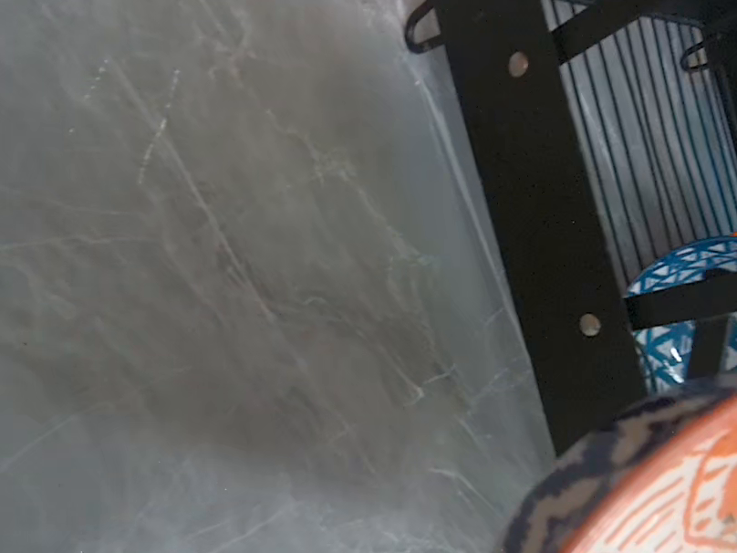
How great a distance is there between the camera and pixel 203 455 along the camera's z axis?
0.194m

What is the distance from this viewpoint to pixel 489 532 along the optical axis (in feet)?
0.808

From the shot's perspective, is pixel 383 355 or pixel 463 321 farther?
pixel 463 321

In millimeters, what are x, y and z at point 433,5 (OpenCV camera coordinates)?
(29, -104, 266)

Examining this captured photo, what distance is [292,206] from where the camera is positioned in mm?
232

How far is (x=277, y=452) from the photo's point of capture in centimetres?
20.7

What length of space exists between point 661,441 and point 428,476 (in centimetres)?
17.9

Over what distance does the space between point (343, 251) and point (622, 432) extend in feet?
0.563

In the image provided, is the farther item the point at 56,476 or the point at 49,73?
the point at 49,73

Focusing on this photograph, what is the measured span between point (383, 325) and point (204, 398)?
0.073 metres

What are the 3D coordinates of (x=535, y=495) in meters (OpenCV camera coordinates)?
(0.023, 0.029, 0.081)

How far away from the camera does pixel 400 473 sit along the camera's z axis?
231 mm

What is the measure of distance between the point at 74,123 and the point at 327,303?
3.62 inches

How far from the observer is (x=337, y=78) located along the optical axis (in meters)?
0.258

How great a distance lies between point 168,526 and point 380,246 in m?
0.121

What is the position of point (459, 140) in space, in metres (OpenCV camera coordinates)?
(0.044, -0.058, 0.289)

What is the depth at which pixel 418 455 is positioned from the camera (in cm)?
23.6

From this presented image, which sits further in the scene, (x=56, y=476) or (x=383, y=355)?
(x=383, y=355)

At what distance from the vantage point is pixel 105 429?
0.183 metres

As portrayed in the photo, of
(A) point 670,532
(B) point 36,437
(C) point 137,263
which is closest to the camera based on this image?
(A) point 670,532

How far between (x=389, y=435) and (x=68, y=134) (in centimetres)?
13.7

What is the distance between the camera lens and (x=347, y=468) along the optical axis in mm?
219

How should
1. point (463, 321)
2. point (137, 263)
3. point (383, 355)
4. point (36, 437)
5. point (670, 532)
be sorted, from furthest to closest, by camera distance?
point (463, 321) > point (383, 355) > point (137, 263) > point (36, 437) > point (670, 532)
